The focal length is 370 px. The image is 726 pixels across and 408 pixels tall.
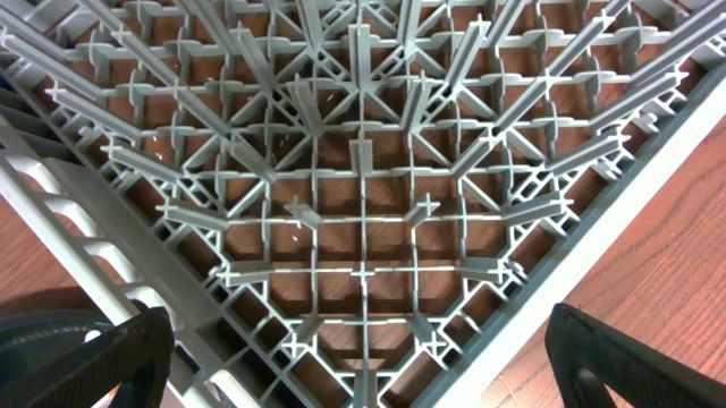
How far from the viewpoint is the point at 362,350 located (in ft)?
0.935

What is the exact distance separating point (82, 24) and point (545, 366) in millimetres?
481

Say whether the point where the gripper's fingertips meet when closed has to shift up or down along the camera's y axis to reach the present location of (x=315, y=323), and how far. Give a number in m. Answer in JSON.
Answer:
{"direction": "down", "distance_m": 0.051}

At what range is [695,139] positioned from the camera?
0.897ft

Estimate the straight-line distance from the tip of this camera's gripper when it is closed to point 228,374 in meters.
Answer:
0.161

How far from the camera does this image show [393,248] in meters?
0.296

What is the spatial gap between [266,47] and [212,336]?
0.742ft

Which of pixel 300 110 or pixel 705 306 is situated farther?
pixel 705 306

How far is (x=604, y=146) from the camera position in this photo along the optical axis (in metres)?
0.220

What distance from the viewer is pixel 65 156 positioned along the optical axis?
0.287m

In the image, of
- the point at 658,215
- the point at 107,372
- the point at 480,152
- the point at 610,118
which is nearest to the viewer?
the point at 107,372

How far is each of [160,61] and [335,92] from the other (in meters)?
0.131

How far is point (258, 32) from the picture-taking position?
32.0cm

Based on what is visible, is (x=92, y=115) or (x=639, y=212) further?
(x=639, y=212)

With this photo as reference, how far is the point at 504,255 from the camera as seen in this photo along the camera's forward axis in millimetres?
280

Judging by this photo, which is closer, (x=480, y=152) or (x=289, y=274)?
(x=480, y=152)

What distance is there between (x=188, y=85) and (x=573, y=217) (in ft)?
1.085

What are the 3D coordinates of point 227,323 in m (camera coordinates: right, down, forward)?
(-0.099, 0.091, 0.275)

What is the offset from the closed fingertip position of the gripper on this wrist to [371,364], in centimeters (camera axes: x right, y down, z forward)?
(0.9, 9.0, 18.7)

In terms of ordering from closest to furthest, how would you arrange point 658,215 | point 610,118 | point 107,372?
point 107,372 < point 610,118 < point 658,215

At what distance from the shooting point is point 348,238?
295 millimetres

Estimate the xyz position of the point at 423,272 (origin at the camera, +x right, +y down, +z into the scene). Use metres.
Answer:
(0.050, 0.056, 0.291)

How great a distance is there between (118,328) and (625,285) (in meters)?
0.340

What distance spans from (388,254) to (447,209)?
60mm

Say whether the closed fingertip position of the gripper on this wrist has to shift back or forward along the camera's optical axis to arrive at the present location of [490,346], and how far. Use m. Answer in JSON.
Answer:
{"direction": "forward", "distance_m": 0.160}

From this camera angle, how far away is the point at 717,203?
296 millimetres

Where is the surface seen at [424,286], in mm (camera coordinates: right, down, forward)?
(51, 66, 290)
